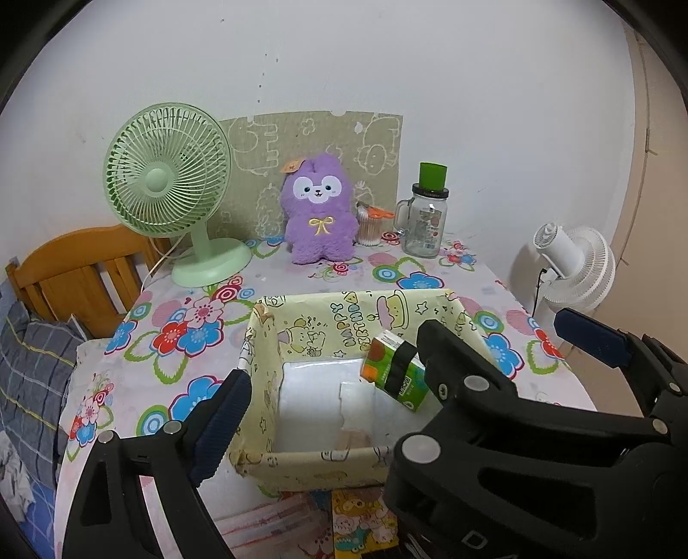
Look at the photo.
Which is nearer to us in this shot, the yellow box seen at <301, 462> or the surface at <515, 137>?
The yellow box seen at <301, 462>
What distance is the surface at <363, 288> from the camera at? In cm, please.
42.4cm
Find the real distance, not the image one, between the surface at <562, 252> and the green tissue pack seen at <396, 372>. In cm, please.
62.2cm
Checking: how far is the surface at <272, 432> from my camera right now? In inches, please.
7.8in
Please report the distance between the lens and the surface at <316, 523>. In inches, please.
6.0in
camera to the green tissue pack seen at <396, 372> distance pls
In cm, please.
23.9cm
